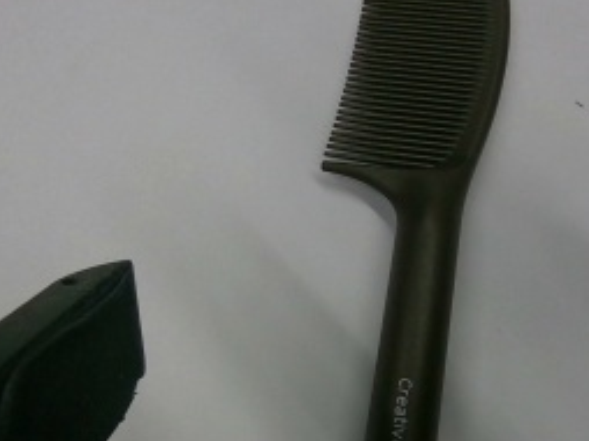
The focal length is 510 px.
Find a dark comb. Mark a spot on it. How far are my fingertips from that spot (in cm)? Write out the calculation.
Where the fingertips would meet: at (381, 286), depth ≈ 11.2 cm
Dark comb: at (430, 52), depth ≈ 16.7 cm
Forward = object depth − fingertip depth = 16.7 − 11.2 = 5.5 cm
Right of the fingertips ≈ 2.1 cm
Down from the fingertips ≈ -7.4 cm
Distance = √(forward² + right² + down²) = √(5.5² + 2.1² + (-7.4)²) = 9.5 cm
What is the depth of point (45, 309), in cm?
7.0
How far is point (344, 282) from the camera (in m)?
0.15
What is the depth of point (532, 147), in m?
0.17
